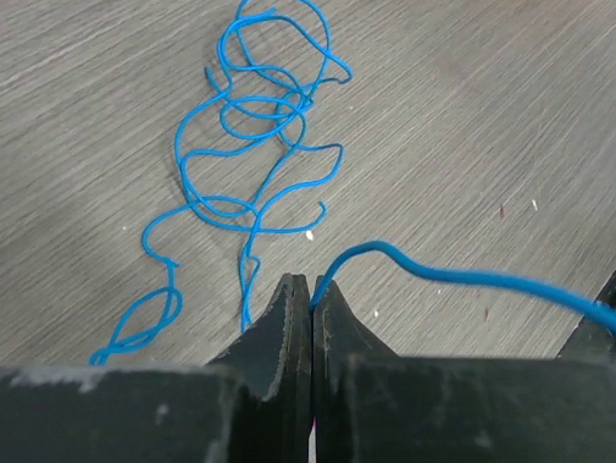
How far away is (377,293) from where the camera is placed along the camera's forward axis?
0.926 feet

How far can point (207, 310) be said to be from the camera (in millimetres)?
239

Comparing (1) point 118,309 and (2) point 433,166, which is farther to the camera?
(2) point 433,166

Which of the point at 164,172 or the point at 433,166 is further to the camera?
the point at 433,166

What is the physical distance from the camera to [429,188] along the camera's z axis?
1.003ft

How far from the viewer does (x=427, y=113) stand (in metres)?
0.31

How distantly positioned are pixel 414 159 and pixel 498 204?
0.251ft

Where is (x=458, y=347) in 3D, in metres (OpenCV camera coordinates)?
(0.096, 0.074, 0.305)

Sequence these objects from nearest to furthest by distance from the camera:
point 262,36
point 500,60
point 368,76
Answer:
point 262,36, point 368,76, point 500,60

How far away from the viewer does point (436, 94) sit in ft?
1.03

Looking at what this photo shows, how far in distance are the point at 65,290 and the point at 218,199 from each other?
0.08 meters

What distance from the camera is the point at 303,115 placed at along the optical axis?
0.885 feet

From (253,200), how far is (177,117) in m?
0.06

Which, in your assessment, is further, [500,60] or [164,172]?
[500,60]

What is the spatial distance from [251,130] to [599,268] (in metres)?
0.30

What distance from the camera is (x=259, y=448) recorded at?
49mm

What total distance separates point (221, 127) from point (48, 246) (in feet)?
0.33

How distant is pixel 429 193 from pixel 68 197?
8.11 inches

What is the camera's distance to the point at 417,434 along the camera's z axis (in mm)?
31

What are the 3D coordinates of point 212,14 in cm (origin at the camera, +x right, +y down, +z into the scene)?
(-5.0, -11.5, 25.3)

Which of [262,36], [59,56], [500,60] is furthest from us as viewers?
[500,60]

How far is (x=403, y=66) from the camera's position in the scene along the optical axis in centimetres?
30.5

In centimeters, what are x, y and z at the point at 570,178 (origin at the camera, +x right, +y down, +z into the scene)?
(20.5, -4.1, 36.7)
